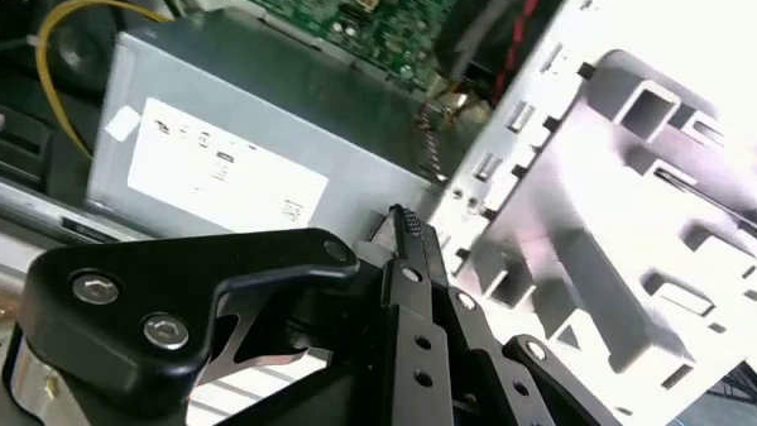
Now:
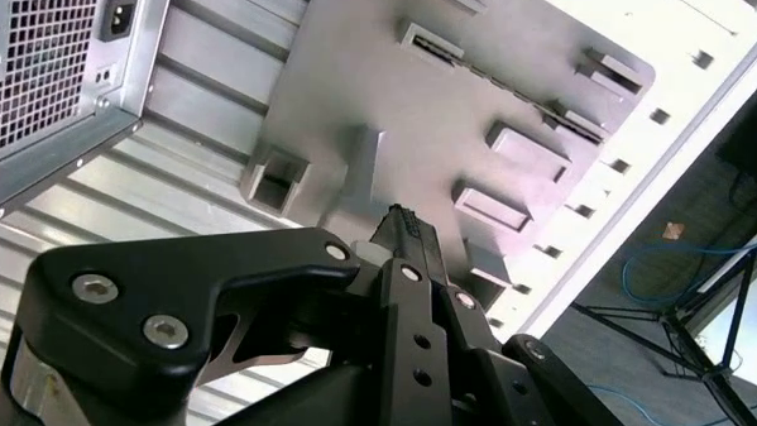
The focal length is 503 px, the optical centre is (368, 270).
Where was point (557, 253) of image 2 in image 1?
[722, 330]
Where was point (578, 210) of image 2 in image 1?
[747, 295]
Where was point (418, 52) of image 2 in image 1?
[655, 180]
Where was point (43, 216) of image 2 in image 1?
hidden
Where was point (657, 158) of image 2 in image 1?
out of view
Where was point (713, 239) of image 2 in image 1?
out of view
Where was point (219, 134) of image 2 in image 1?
hidden
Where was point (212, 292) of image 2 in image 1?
on the gripper
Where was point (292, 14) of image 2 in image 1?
[535, 140]
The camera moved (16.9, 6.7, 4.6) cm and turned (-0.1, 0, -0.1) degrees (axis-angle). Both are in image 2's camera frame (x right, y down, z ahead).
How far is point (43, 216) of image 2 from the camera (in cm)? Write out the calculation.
Same point in image 1: hidden, so can't triangulate
Estimated depth ≈ 39.4 cm
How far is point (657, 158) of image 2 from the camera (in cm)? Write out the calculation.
Same point in image 1: out of view, so can't triangulate
Estimated depth ≈ 34.9 cm
